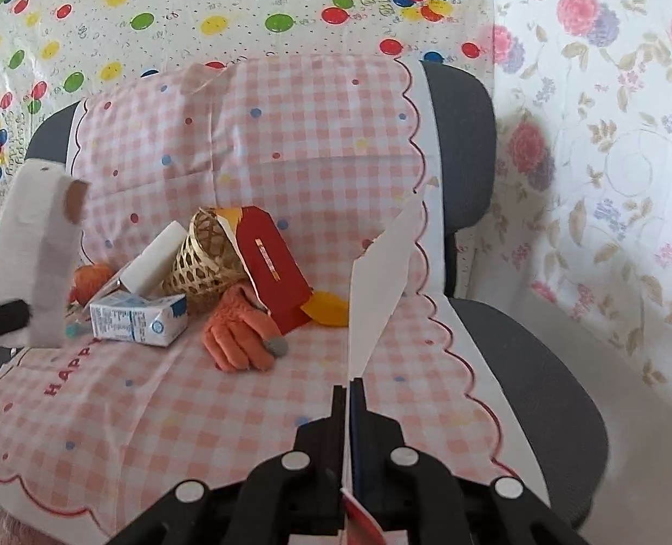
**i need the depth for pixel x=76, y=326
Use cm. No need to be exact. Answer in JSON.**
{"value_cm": 36}

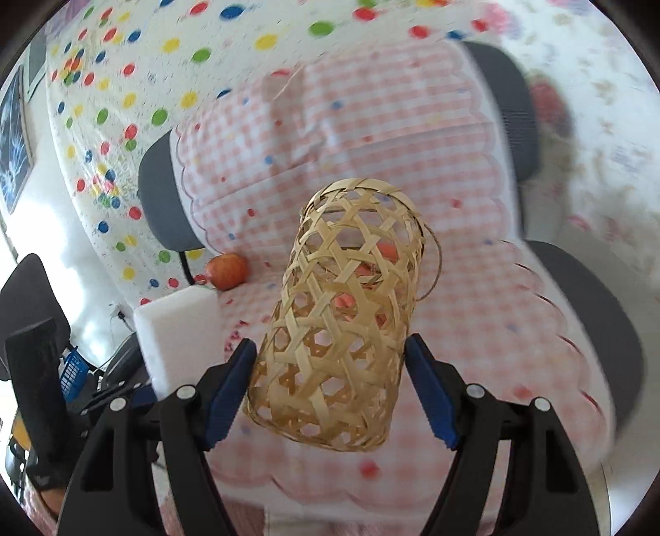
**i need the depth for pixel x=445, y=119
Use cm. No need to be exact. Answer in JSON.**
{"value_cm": 30}

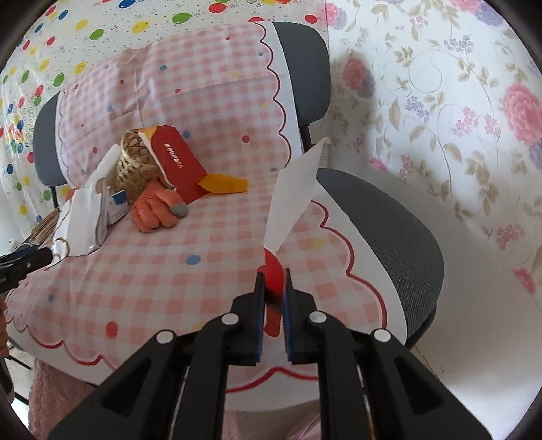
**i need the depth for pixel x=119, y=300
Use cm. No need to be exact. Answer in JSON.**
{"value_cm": 15}

